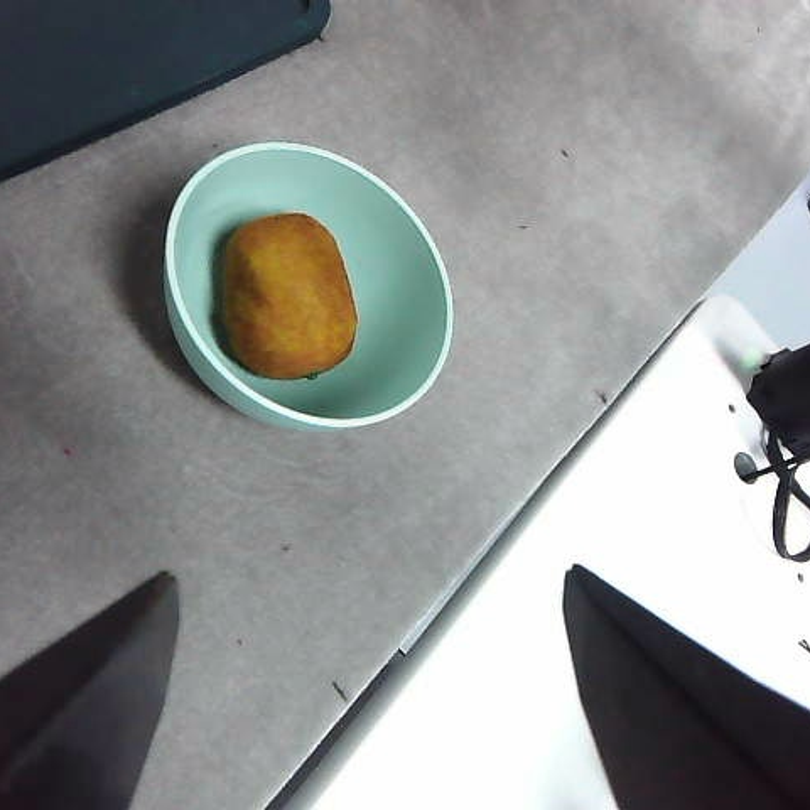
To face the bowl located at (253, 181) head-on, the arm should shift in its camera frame up.
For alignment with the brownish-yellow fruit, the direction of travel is left.
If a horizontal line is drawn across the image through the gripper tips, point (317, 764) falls below it.
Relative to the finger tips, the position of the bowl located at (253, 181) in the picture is higher.
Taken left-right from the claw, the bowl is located 51 mm left.
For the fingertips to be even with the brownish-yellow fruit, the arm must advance 188 mm.
